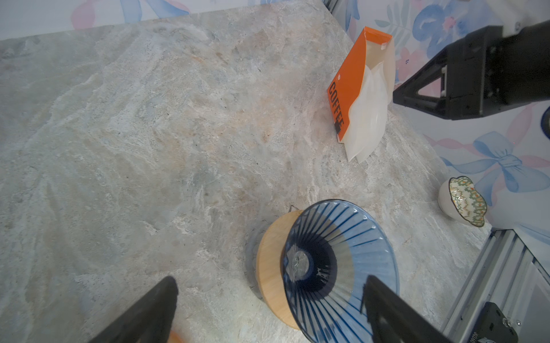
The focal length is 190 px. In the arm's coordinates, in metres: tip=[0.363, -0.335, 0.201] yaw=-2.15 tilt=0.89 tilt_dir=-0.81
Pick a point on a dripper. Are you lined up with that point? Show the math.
Dripper: pixel (342, 252)
Spot straight below the gripper: (231, 269)
Error right in the picture ≈ 0.092 m
Error up in the picture ≈ 0.016 m
Picture right, in the arm's axes = (cos(yaw), sin(yaw)) = (cos(-2.15), sin(-2.15)) = (-0.547, -0.837)
Picture up, in the arm's axes = (-sin(yaw), cos(yaw)) = (0.837, -0.547)
Move = error right × picture right + error up × picture up = 0.092 × (-0.547, -0.837) + 0.016 × (0.837, -0.547) = (-0.037, -0.086) m
Target = tip + move = (0.363, -0.335) + (-0.037, -0.086) = (0.326, -0.421) m
Distance to move = √((-0.037)² + (-0.086)²) = 0.094 m
Lined up (within 0.02 m)? 0.094 ≥ 0.02, so no
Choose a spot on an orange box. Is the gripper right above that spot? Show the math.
Orange box: pixel (351, 80)
Spot straight below the gripper: (231, 269)
Error right in the picture ≈ 0.185 m
Error up in the picture ≈ 0.288 m
Picture right, in the arm's axes = (cos(yaw), sin(yaw)) = (cos(-2.15), sin(-2.15)) = (-0.547, -0.837)
Picture up, in the arm's axes = (-sin(yaw), cos(yaw)) = (0.837, -0.547)
Move = error right × picture right + error up × picture up = 0.185 × (-0.547, -0.837) + 0.288 × (0.837, -0.547) = (0.140, -0.312) m
Target = tip + move = (0.363, -0.335) + (0.140, -0.312) = (0.503, -0.647) m
Distance to move = √(0.140² + (-0.312)²) = 0.342 m
Lined up (within 0.02 m)? 0.342 ≥ 0.02, so no
